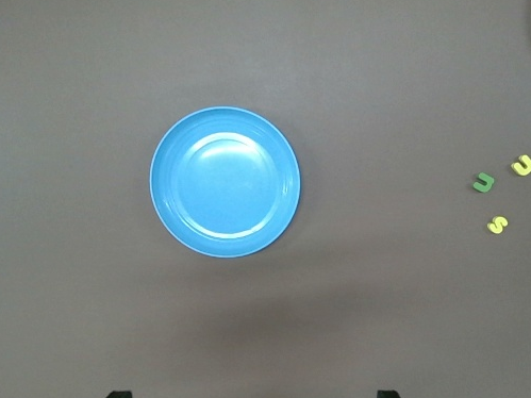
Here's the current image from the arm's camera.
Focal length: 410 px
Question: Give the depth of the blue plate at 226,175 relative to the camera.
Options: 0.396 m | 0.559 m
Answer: 0.559 m

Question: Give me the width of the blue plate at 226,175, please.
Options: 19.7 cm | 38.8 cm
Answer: 19.7 cm

